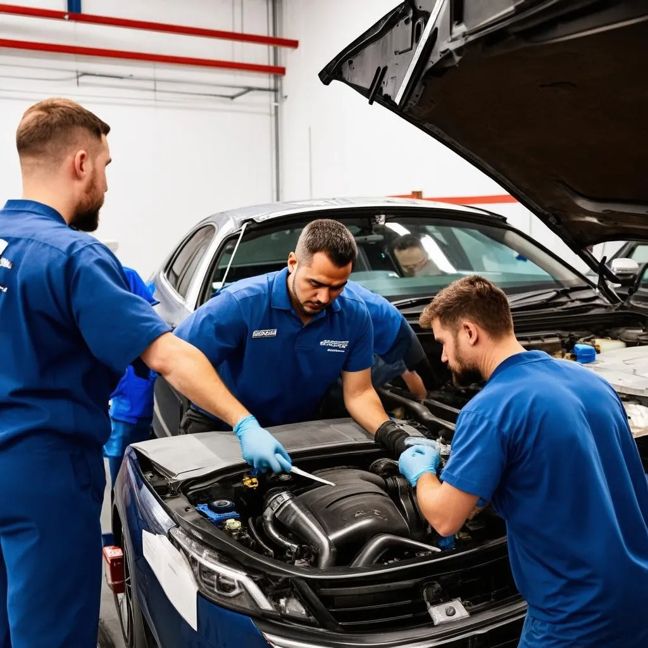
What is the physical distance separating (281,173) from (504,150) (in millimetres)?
8753

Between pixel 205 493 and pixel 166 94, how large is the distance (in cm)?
876

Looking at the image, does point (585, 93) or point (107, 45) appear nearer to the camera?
point (585, 93)

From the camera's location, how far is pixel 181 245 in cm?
431

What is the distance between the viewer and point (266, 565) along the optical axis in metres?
1.60

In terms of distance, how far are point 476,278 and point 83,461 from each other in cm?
108

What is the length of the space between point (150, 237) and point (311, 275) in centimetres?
782

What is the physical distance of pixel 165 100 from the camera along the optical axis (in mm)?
9734

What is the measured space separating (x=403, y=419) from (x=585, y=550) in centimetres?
140

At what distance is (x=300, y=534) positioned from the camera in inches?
73.0

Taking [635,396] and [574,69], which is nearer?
[574,69]

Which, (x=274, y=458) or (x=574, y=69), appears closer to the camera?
(x=574, y=69)

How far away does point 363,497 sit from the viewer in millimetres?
1933

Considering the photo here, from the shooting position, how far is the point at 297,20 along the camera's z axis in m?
9.97

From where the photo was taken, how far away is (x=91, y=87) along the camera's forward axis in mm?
9273

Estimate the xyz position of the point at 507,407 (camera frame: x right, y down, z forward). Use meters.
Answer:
(0.37, 0.17, 1.38)

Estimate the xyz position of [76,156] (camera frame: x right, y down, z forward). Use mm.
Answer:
(-624, -423, 1742)

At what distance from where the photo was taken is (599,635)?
1.37 m

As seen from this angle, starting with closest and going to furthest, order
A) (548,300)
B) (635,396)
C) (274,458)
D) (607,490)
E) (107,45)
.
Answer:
(607,490) < (274,458) < (635,396) < (548,300) < (107,45)

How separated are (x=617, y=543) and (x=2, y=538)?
1.41 m

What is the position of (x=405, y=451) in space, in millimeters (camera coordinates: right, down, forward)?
(222, 346, 1869)

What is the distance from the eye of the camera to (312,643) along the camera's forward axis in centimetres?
150

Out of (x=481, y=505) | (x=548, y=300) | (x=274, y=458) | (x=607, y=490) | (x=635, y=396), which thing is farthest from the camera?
(x=548, y=300)
